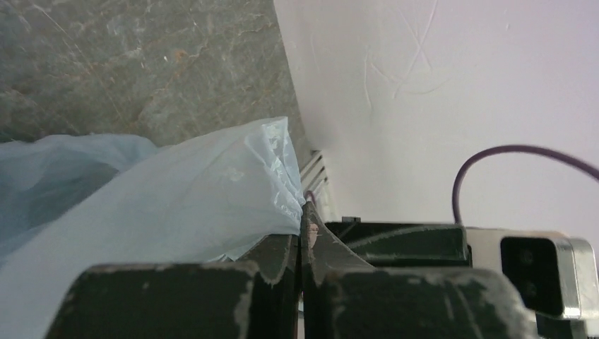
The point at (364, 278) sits 3 centimeters from the camera.
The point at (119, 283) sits 3 centimeters from the camera.
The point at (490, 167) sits 57 centimeters from the camera.
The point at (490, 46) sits 48 centimeters from the camera.
